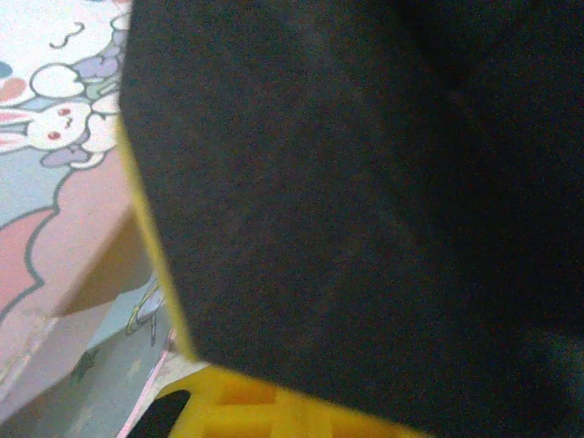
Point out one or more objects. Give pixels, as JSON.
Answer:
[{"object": "rabbit lid", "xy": [55, 137]}]

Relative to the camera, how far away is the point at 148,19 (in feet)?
0.129

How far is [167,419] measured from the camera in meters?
0.057

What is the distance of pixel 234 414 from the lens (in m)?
0.059

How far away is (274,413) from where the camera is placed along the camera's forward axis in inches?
2.30

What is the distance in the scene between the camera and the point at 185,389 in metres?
0.065

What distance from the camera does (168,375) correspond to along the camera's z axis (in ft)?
0.388
